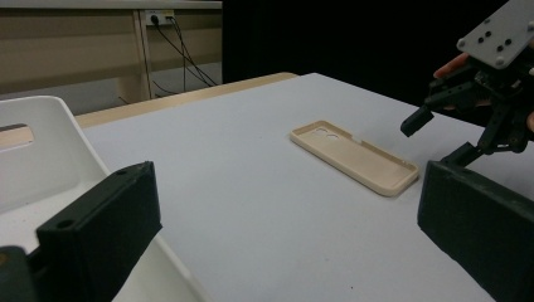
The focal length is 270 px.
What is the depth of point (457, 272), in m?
0.230
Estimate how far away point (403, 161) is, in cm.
36.0
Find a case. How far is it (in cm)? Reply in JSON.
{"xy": [357, 155], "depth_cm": 38.3}
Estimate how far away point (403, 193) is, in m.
0.319
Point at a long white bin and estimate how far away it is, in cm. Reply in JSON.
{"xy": [38, 164], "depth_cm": 25.3}
